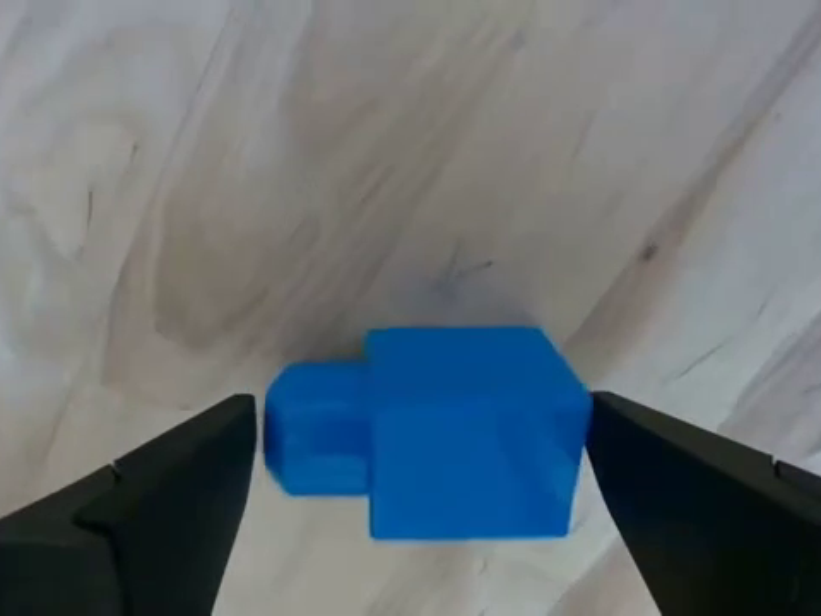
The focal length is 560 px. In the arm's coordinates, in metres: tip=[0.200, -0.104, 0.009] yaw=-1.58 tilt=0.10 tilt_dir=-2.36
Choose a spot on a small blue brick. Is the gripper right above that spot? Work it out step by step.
Small blue brick: pixel (438, 426)
Where the gripper would land: (416, 410)
Offset right in the picture ~ 0.002 m
Offset up in the picture ~ 0.004 m
Picture right, in the arm's axes = (cos(yaw), sin(yaw)) = (cos(-1.58), sin(-1.58)) = (-0.009, -1.000)
Picture up, in the arm's axes = (-sin(yaw), cos(yaw)) = (1.000, -0.009)
Move = offset right * picture right + offset up * picture up = 0.002 * (-0.009, -1.000) + 0.004 * (1.000, -0.009) = (0.004, -0.002) m
New position = tip + move = (0.200, -0.104) + (0.004, -0.002) = (0.204, -0.106) m
Distance to move = sqrt(0.004**2 + (-0.002)**2) = 0.004 m
Lined up (within 0.02 m)? 0.004 < 0.02, so yes
